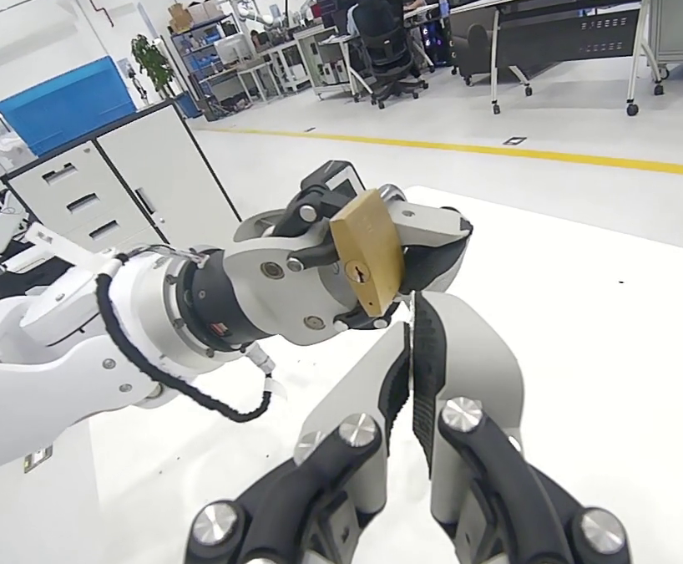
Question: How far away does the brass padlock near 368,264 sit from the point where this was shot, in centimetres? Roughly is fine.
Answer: Approximately 18 centimetres.

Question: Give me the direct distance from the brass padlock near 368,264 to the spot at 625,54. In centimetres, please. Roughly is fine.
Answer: Approximately 289 centimetres.

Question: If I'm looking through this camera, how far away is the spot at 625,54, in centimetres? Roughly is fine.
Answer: Approximately 216 centimetres.

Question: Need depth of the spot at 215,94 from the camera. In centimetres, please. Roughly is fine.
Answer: Approximately 593 centimetres.

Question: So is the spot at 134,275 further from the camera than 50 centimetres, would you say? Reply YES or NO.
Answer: NO.

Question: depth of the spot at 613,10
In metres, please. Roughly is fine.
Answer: Approximately 2.18 metres.

